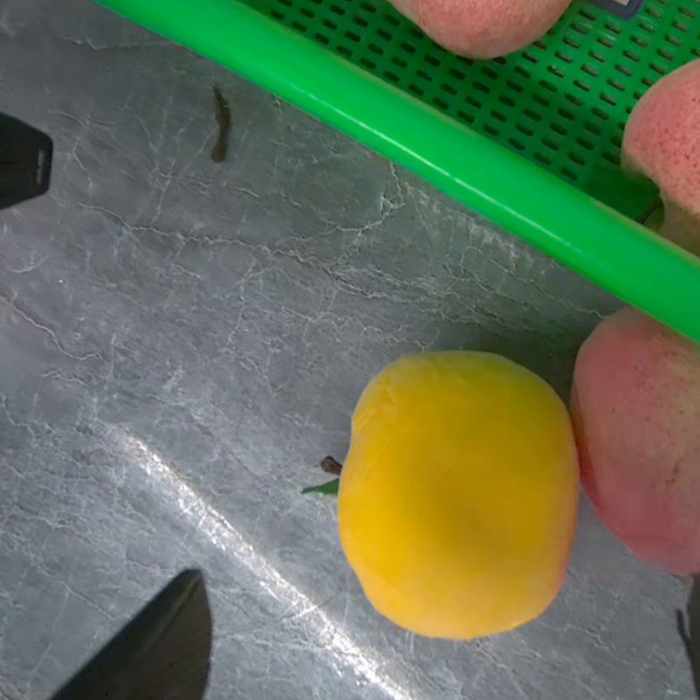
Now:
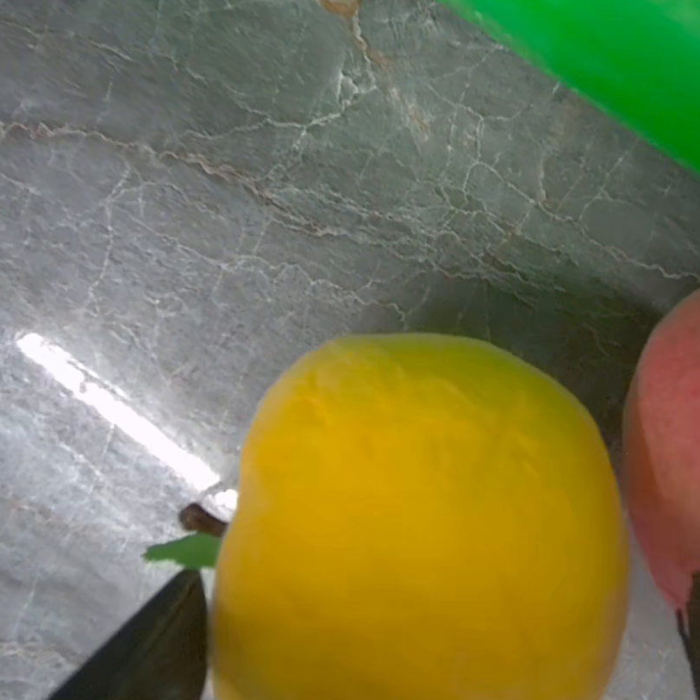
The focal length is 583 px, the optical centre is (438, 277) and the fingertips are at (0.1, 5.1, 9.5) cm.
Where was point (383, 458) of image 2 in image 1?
[422, 419]
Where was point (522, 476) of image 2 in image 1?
[498, 428]
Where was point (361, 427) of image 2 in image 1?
[413, 405]
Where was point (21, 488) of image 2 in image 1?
[183, 464]
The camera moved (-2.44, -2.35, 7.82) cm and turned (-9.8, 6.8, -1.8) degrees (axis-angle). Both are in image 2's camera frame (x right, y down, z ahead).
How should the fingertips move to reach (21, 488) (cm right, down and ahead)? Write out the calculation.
Match in image 1: (183, 464)
Lens distortion: small
Corrected for the turn = (183, 464) rotated by (9.8, -6.8, 1.8) degrees = (103, 357)
Shift in y = 357 - 488 = -131 px
Pixels from centre = 357 - 277 = 80 px
Depth = (focal length * move down - pixels from centre * move ahead) / shift = (583 * (-2.35) - 80 * 7.82) / (-131) = (-1370.05 - 625.6) / (-131) = -1995.65 / (-131) = 15.2 cm
Right of the camera ≈ -10.9 cm
Down from the camera ≈ 5.2 cm
Offset = (right, down, depth) - fingertips = (-10.9, 5.2, 15.2) - (0.1, 5.1, 9.5) = (-11.0, 0.1, 5.7) cm
Is that point where the fingertips would close? no
